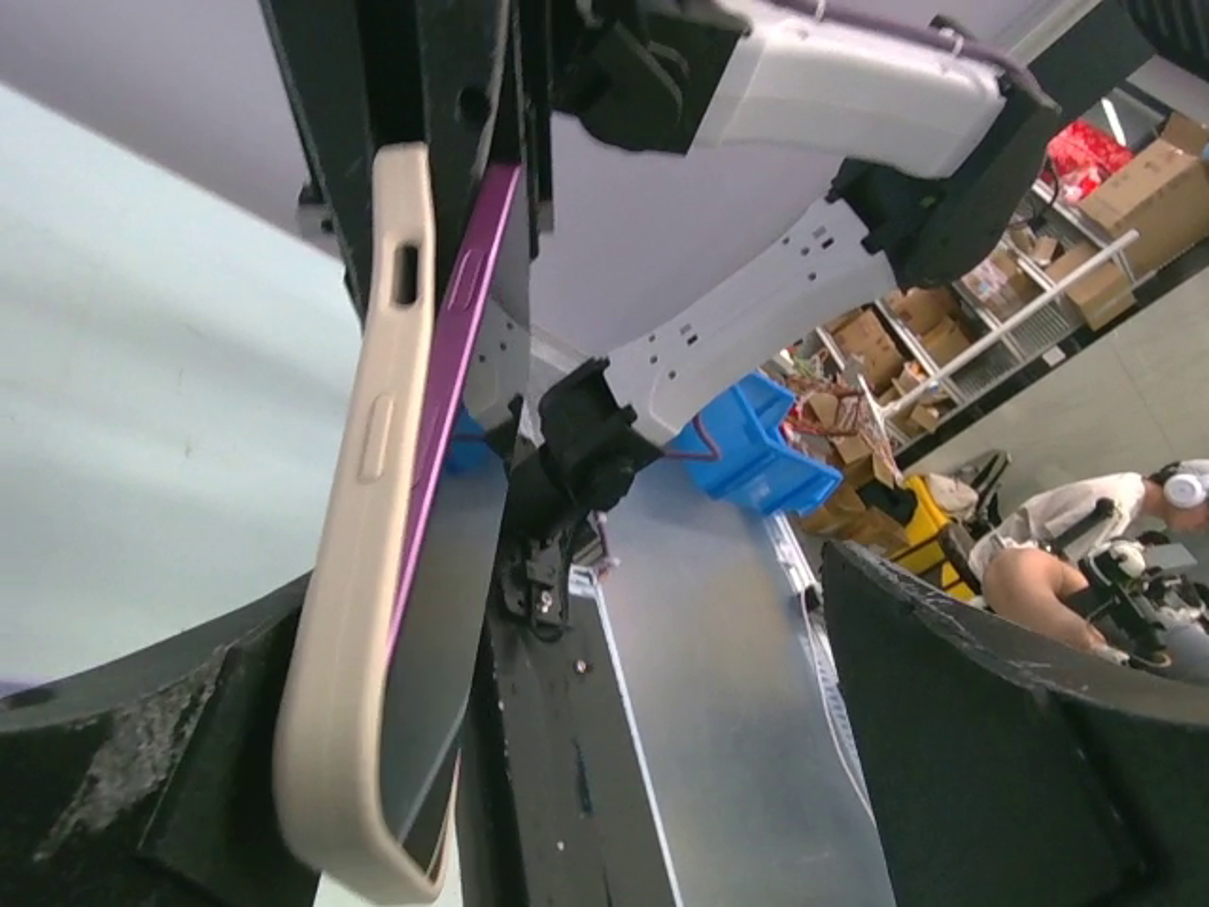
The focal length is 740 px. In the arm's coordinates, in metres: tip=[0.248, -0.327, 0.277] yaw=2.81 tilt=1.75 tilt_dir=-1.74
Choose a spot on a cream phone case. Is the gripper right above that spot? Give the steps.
Cream phone case: pixel (329, 726)
Spot straight below the gripper: below the picture
Gap right in the picture ≈ -0.041 m
Gap up in the picture ≈ -0.057 m, after correcting for the viewing angle (in raw pixels, the point is above the landing spot)
Picture right, in the arm's axes = (cos(yaw), sin(yaw)) = (cos(2.81), sin(2.81)) = (-0.946, 0.326)
Picture up, in the arm's axes = (-sin(yaw), cos(yaw)) = (-0.326, -0.946)
Move = gap right × picture right + gap up × picture up = -0.041 × (-0.946, 0.326) + (-0.057) × (-0.326, -0.946) = (0.057, 0.041) m
Goal = tip + move = (0.248, -0.327) + (0.057, 0.041) = (0.305, -0.286) m
Length of the move = √(0.057² + 0.041²) = 0.070 m
Lined up (within 0.02 m)? 0.070 ≥ 0.02, so no
